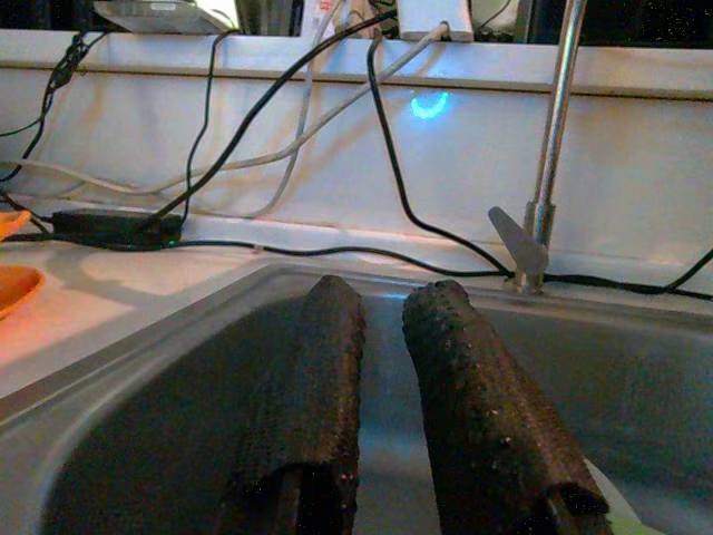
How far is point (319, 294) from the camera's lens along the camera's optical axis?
0.308 ft

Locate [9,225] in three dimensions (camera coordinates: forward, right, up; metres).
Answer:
(0.260, -0.201, 0.021)

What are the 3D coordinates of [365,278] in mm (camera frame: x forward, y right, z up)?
(442, 11, -16)

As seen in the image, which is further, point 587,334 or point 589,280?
point 589,280

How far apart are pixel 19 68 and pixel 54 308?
0.423 meters

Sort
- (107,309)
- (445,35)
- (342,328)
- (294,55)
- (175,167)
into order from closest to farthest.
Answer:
(342,328) < (107,309) < (445,35) < (294,55) < (175,167)

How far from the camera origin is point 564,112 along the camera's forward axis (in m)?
0.397

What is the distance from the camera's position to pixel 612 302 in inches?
17.08

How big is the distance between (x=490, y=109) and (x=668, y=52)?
6.14 inches

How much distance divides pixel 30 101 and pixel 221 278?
15.28 inches

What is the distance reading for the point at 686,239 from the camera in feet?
1.489

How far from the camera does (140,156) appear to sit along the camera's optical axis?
547 millimetres

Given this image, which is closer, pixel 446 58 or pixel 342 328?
pixel 342 328

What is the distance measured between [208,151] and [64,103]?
0.679ft

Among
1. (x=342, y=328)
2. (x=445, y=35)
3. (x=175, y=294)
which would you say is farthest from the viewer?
(x=445, y=35)

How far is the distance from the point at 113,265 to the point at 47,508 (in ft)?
1.040

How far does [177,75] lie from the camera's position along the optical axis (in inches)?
20.42

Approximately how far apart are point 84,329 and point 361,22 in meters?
0.382

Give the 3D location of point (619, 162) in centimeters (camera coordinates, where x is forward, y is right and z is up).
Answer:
(44.8, 26.7, 10.0)

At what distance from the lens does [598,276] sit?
46.8 centimetres

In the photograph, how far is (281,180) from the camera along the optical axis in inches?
20.26

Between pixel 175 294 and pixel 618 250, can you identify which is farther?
pixel 618 250

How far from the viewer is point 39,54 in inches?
20.89
